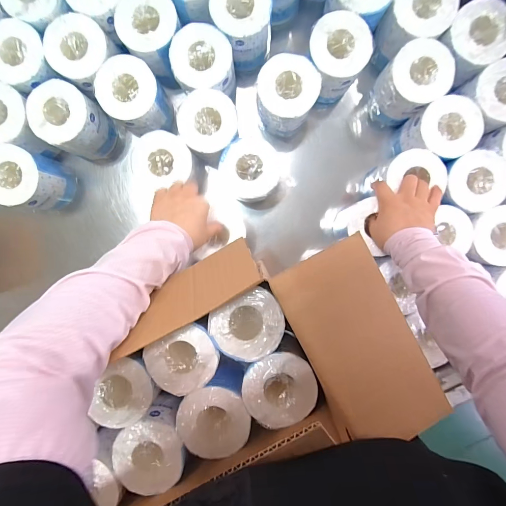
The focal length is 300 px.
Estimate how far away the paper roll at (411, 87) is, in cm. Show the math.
Edges: (368, 112), (452, 55)
True size ≈ 17.3 cm
Size in pixels = √((452 - 368)² + (112 - 55)²) = 102 px
Depth = focal length × true size / size in pixels = 300 × 17.3 / 102 = 50.9 cm
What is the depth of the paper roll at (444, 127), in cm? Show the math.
Edges: (395, 154), (481, 111)
True size ≈ 16.7 cm
Size in pixels = √((481 - 395)² + (154 - 111)²) = 96 px
Depth = focal length × true size / size in pixels = 300 × 16.7 / 96 = 52.2 cm
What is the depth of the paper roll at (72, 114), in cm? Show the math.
Edges: (32, 91), (112, 156)
True size ≈ 18.1 cm
Size in pixels = √((112 - 32)² + (156 - 91)²) = 103 px
Depth = focal length × true size / size in pixels = 300 × 18.1 / 103 = 52.7 cm
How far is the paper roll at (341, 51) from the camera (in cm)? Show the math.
Edges: (335, 10), (335, 103)
True size ≈ 15.8 cm
Size in pixels = 103 - 10 = 93 px
Depth = focal length × true size / size in pixels = 300 × 15.8 / 93 = 51.0 cm
